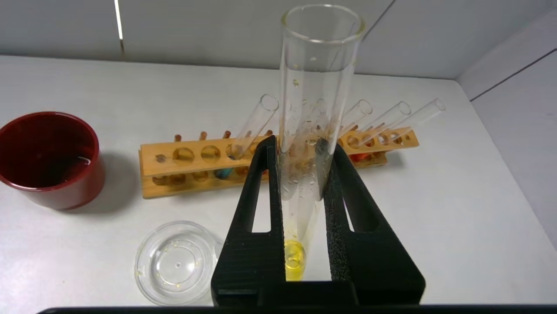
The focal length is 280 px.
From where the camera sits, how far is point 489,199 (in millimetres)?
601

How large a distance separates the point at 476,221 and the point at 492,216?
0.186ft

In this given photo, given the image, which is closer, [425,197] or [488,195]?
[425,197]

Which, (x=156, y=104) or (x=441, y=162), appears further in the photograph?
(x=441, y=162)

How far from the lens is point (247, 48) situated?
48.1cm

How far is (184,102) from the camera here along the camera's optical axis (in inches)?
17.25

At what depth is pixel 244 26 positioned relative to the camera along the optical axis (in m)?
0.437

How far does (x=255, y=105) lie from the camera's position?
0.484 metres

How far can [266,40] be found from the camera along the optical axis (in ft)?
1.555

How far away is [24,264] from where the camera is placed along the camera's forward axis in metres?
0.294

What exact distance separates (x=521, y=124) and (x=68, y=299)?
2.941 ft

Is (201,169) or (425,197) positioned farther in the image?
(425,197)

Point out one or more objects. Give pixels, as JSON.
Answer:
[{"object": "tube", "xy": [295, 260]}]

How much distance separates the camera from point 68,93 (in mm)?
381

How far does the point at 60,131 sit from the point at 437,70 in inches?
30.44

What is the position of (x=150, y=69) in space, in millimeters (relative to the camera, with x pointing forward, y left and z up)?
(442, 198, 135)

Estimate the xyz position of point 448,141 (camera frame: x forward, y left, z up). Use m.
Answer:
(0.636, -0.395, 0.030)

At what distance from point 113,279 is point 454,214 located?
578 mm
